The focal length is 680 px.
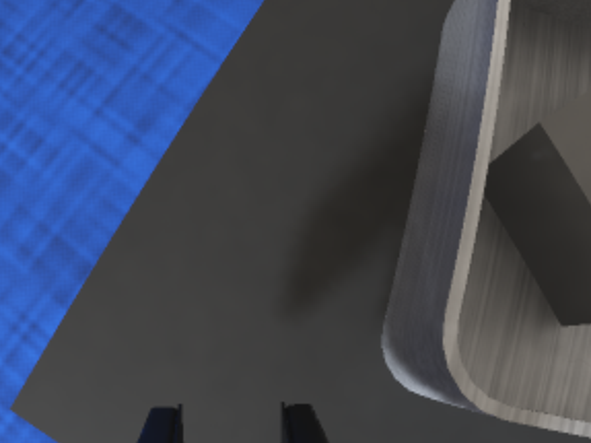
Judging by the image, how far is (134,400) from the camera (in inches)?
6.61

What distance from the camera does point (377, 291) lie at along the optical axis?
0.578ft

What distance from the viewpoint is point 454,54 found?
164 millimetres

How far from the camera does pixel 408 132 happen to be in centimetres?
18.4

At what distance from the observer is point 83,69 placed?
0.185 m

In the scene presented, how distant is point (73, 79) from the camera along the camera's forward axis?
0.184 meters

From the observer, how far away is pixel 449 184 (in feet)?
0.451

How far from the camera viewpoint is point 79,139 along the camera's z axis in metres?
0.181
